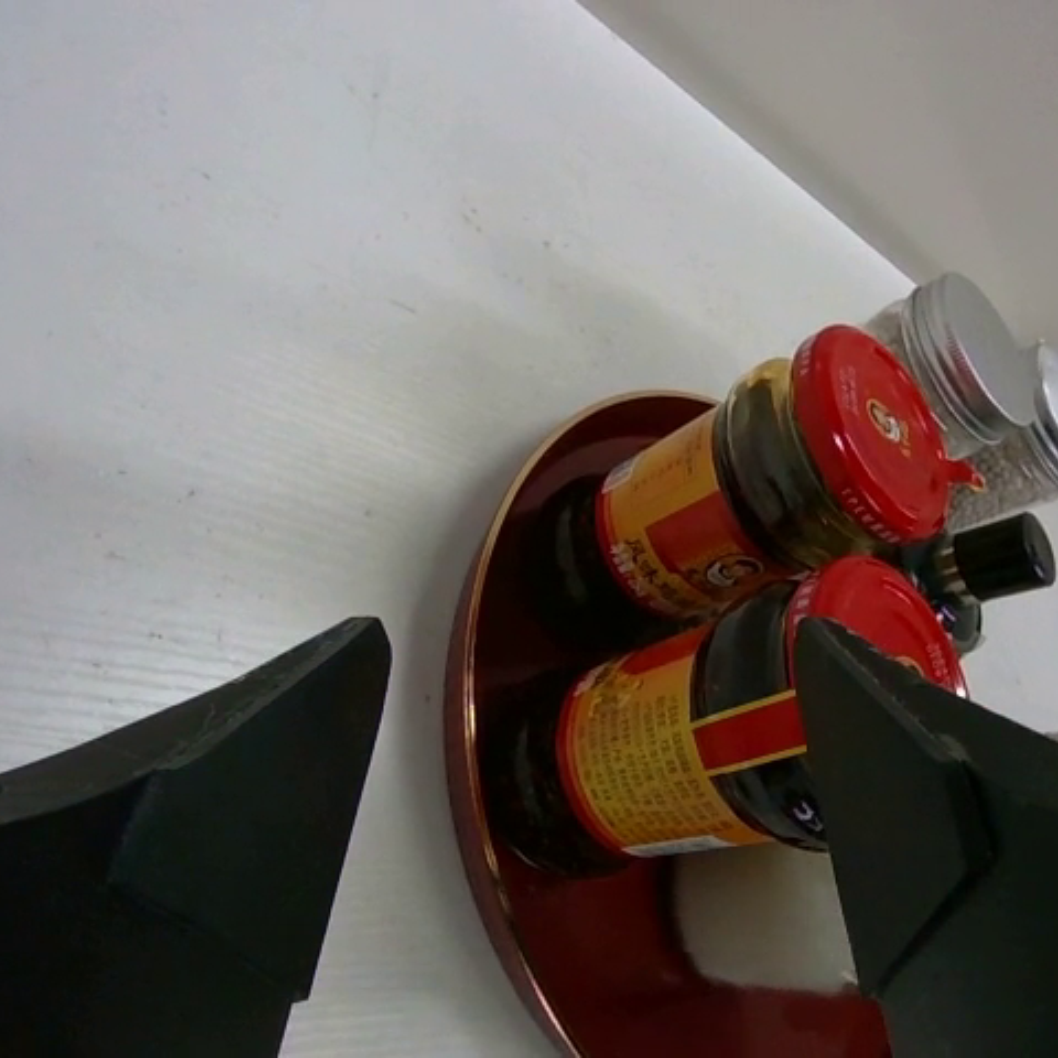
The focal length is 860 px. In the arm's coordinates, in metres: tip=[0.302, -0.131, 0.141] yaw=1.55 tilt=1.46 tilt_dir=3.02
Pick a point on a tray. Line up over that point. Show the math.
Tray: pixel (594, 959)
Where the gripper would land: (275, 781)
Offset right in the picture: about 0.113 m
Offset up in the picture: about -0.038 m
Picture right, in the arm's axes = (cos(yaw), sin(yaw)) = (cos(1.55), sin(1.55)) = (0.021, 1.000)
Picture up, in the arm's axes = (-sin(yaw), cos(yaw)) = (-1.000, 0.021)
Move = offset right * picture right + offset up * picture up = 0.113 * (0.021, 1.000) + (-0.038) * (-1.000, 0.021) = (0.040, 0.112) m
New position = tip + move = (0.302, -0.131) + (0.040, 0.112) = (0.342, -0.019) m
Length of the move = sqrt(0.040^2 + 0.112^2) = 0.119 m
Lined up already (within 0.02 m)? 0.119 >= 0.02, so no
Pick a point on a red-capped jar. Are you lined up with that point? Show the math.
Red-capped jar: pixel (818, 463)
Where the gripper would land: (275, 781)
Offset right in the picture: about 0.073 m
Offset up in the picture: about 0.069 m
Picture right, in the arm's axes = (cos(yaw), sin(yaw)) = (cos(1.55), sin(1.55)) = (0.021, 1.000)
Picture up, in the arm's axes = (-sin(yaw), cos(yaw)) = (-1.000, 0.021)
Move = offset right * picture right + offset up * picture up = 0.073 * (0.021, 1.000) + 0.069 * (-1.000, 0.021) = (-0.067, 0.074) m
New position = tip + move = (0.302, -0.131) + (-0.067, 0.074) = (0.235, -0.057) m
Length of the move = sqrt((-0.067)^2 + 0.074^2) = 0.100 m
Lined up (within 0.02 m)? 0.100 >= 0.02, so no
